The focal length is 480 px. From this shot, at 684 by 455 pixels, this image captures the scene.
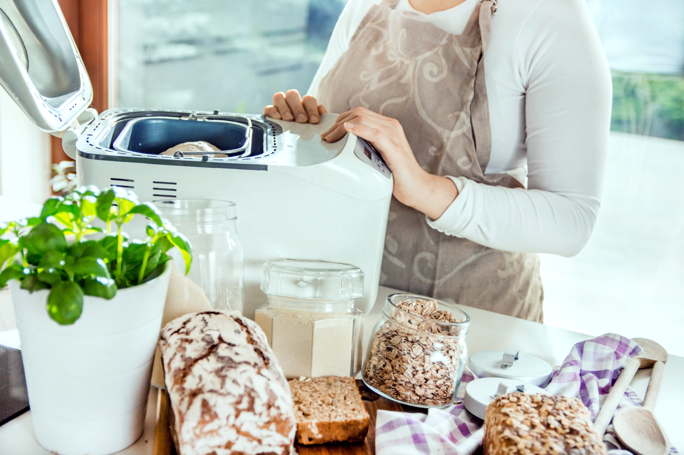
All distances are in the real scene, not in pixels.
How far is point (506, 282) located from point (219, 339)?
0.77 metres

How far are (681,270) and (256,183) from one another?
236 cm

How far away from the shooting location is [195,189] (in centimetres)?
66

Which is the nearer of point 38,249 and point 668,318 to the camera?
point 38,249

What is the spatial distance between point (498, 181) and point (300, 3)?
1659mm

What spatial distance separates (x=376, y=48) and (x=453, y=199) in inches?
16.4

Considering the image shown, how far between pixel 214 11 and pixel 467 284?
6.20 ft

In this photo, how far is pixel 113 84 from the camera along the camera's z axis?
2232mm

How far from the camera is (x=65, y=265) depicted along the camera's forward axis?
1.18 feet

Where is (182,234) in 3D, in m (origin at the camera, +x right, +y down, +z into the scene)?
(-0.21, 0.01, 0.62)

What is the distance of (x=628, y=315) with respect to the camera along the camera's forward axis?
237 cm

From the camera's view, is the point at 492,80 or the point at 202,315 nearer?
the point at 202,315

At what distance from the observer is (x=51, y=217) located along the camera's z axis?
39cm

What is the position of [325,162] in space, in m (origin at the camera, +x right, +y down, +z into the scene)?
(-0.02, -0.09, 0.67)

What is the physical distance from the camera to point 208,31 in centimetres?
229

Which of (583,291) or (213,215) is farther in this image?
(583,291)

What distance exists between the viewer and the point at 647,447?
1.66 ft

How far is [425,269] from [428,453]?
61 cm

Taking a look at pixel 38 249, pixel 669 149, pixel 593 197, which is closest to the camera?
pixel 38 249

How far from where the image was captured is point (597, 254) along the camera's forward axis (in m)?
2.46

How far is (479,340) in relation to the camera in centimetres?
81

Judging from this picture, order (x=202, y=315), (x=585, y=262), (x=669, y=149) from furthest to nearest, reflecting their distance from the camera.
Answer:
(x=585, y=262) > (x=669, y=149) > (x=202, y=315)

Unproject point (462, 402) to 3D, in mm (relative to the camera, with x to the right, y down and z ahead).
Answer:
(148, 215, 587)
